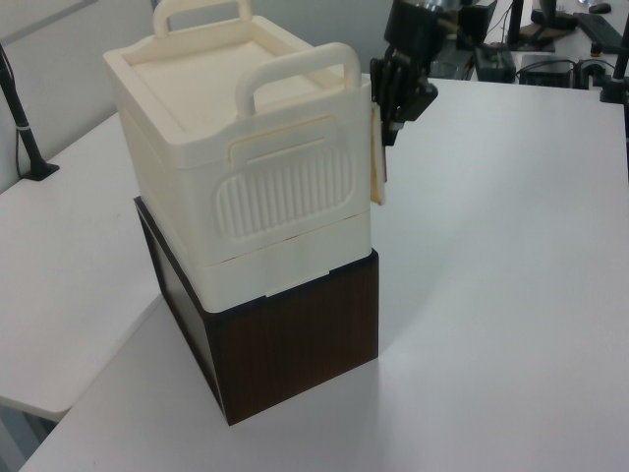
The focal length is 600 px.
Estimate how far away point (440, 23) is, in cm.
70.9
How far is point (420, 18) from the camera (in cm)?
70.1
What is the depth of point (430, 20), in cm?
70.0
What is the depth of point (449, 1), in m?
0.69
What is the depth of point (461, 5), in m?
0.71
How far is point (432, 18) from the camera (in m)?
0.70
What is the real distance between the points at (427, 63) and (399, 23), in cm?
5.8
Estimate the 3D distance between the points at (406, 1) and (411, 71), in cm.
8.0
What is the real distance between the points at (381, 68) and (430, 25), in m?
0.11
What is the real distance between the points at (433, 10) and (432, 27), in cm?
1.9
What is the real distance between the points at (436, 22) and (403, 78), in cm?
7.5
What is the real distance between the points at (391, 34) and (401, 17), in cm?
2.4
